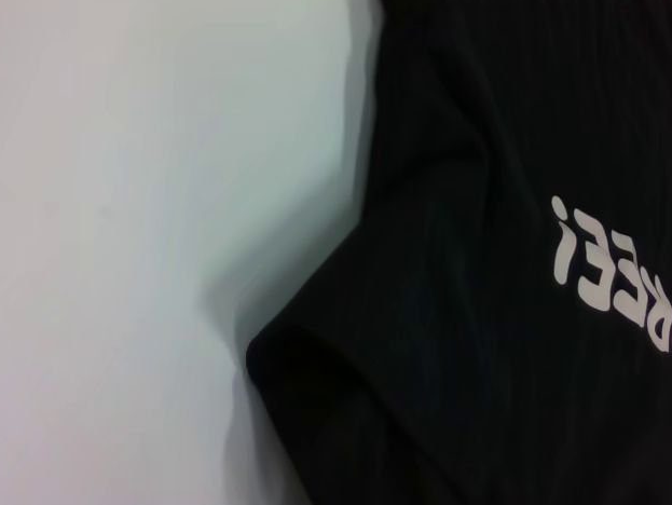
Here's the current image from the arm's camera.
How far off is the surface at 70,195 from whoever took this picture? About 0.163 metres
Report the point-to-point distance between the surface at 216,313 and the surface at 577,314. About 0.207 metres
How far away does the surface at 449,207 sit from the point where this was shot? About 0.255 metres
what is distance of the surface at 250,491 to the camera About 0.178 metres
